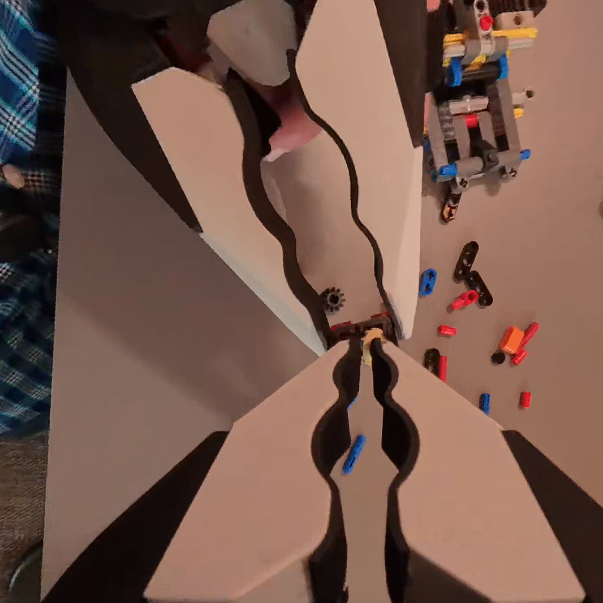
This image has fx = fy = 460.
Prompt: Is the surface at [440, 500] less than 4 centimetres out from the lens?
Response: nope

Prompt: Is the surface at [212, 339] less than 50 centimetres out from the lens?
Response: yep

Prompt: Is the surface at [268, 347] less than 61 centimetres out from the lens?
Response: yep

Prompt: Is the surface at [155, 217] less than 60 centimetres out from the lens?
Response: yep

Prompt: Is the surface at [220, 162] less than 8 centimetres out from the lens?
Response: nope

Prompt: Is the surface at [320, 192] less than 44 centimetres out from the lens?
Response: yep

